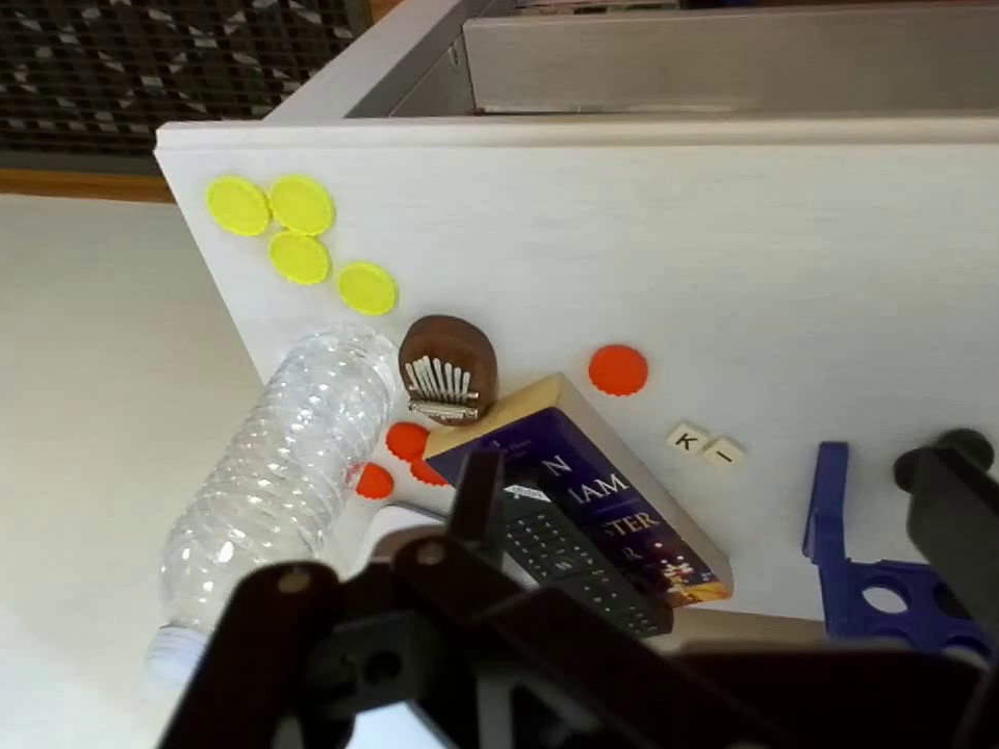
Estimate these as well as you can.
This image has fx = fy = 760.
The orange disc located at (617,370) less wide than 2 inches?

Yep.

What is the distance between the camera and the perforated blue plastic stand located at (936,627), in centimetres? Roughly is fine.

39

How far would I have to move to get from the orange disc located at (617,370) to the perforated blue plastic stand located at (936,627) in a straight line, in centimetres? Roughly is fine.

21

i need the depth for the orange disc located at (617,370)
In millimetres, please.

417

